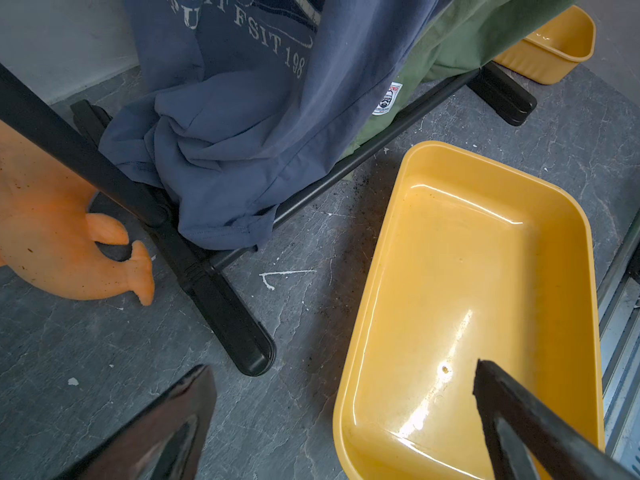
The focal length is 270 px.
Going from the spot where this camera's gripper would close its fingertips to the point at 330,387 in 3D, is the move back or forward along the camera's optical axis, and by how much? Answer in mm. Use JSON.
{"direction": "forward", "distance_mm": 204}

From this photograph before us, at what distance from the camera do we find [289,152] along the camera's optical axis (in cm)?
31.2

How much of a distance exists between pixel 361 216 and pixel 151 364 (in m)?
0.286

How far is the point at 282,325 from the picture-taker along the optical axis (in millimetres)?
319

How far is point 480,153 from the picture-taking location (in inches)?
16.43

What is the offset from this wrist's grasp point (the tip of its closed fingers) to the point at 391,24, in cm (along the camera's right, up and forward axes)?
(3.9, 18.4, 7.6)

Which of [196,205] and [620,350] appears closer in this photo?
[196,205]

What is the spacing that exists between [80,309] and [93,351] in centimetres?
4.7

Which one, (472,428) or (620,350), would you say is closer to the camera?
(472,428)

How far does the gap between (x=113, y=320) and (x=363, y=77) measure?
34.4 centimetres

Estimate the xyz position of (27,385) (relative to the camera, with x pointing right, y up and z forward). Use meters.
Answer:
(-0.282, -0.132, 0.294)

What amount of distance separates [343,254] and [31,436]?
1.119 ft

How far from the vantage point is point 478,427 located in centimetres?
29.0

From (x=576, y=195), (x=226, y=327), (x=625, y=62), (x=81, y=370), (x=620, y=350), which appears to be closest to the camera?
(x=226, y=327)

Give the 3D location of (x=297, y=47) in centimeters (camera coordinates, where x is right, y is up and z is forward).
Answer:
(-1.9, 15.7, 22.9)

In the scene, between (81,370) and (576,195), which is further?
(576,195)

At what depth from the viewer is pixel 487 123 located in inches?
17.35

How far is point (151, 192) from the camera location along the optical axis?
0.329 metres

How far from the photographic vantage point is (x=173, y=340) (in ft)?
1.019

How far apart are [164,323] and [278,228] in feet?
0.521

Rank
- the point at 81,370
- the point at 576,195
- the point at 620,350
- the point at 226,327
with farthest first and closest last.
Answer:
the point at 576,195, the point at 620,350, the point at 81,370, the point at 226,327

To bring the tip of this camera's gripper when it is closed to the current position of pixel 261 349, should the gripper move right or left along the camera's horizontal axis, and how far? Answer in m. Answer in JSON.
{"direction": "left", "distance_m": 0.065}

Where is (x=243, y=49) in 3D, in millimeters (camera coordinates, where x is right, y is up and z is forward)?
(-80, 189, 287)

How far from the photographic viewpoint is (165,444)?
81 mm

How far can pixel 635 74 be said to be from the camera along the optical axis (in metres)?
0.500

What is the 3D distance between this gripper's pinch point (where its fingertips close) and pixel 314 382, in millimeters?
228

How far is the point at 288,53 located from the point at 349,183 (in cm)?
17.8
